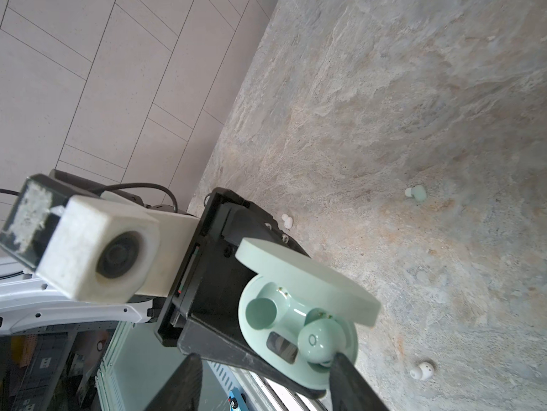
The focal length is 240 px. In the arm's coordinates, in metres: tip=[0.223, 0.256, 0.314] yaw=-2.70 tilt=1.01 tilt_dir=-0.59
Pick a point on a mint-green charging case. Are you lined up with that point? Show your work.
Mint-green charging case: at (317, 321)
Going straight down, the gripper lands at: (285, 362)
Error right in the picture ~ 0.019 m
Error up in the picture ~ 0.017 m
Picture right, in the arm's axes = (cos(yaw), sin(yaw)) = (cos(-2.70), sin(-2.70)) = (-0.904, -0.427)
Picture up, in the arm's axes = (-sin(yaw), cos(yaw)) = (0.427, -0.904)
Move = error right * picture right + error up * picture up = 0.019 * (-0.904, -0.427) + 0.017 * (0.427, -0.904) = (-0.010, -0.023) m
Goal = tip + move = (0.223, 0.256) + (-0.010, -0.023) = (0.213, 0.233) m
Length of the move = sqrt((-0.010)**2 + (-0.023)**2) = 0.025 m
Lined up (within 0.02 m)? 0.025 >= 0.02, so no
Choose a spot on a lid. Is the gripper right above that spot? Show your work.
Lid: at (314, 284)
Going straight down, the gripper lands at: (285, 362)
Error right in the picture ~ 0.031 m
Error up in the picture ~ 0.028 m
Picture right, in the arm's axes = (cos(yaw), sin(yaw)) = (cos(-2.70), sin(-2.70)) = (-0.904, -0.427)
Picture up, in the arm's axes = (-sin(yaw), cos(yaw)) = (0.427, -0.904)
Move = error right * picture right + error up * picture up = 0.031 * (-0.904, -0.427) + 0.028 * (0.427, -0.904) = (-0.016, -0.039) m
Goal = tip + move = (0.223, 0.256) + (-0.016, -0.039) = (0.207, 0.217) m
Length of the move = sqrt((-0.016)**2 + (-0.039)**2) = 0.042 m
Lined up (within 0.02 m)? 0.042 >= 0.02, so no
